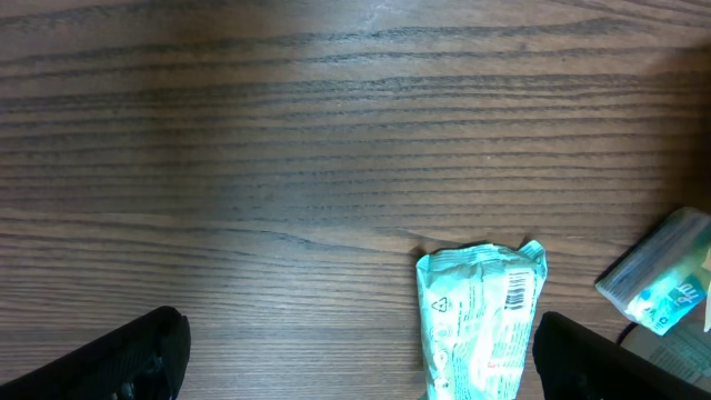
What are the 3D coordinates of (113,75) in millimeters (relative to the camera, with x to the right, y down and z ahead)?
(-99, -52, 146)

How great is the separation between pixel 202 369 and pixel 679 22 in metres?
0.32

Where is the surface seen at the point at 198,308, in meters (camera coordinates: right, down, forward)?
(-0.089, 0.061, 0.203)

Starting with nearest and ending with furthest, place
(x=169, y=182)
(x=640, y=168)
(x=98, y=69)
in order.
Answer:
(x=98, y=69), (x=169, y=182), (x=640, y=168)

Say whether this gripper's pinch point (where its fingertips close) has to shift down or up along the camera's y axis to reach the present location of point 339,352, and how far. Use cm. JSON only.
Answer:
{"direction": "down", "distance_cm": 6.6}

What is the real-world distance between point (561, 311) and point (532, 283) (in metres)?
0.07

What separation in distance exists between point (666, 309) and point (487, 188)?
0.15 meters

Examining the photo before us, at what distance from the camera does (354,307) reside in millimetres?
221

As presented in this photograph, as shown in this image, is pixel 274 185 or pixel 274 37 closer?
pixel 274 37

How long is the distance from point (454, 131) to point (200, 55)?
121mm

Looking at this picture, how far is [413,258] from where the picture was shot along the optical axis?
0.21m

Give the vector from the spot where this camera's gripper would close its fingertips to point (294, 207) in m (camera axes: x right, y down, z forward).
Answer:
(-0.030, -0.031, 0.090)

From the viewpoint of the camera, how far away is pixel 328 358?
0.24m

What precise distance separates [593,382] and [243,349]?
0.20 metres

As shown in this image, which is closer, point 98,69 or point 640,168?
point 98,69

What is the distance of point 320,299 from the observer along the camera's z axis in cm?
21.4

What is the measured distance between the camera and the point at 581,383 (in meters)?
0.08

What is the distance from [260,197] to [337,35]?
84 millimetres

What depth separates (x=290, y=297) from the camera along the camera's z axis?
0.688ft

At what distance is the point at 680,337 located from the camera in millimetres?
247

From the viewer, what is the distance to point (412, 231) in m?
0.20

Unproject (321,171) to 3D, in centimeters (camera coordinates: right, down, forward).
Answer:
(-1.7, -1.4, 17.9)

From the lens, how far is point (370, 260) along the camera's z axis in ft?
0.68

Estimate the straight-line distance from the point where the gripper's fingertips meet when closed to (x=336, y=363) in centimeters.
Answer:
16.3

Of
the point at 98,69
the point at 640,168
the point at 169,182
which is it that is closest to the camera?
the point at 98,69

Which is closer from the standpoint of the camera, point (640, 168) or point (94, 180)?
point (94, 180)

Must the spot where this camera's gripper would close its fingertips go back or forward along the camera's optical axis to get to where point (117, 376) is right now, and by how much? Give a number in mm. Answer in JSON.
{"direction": "back", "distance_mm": 24}
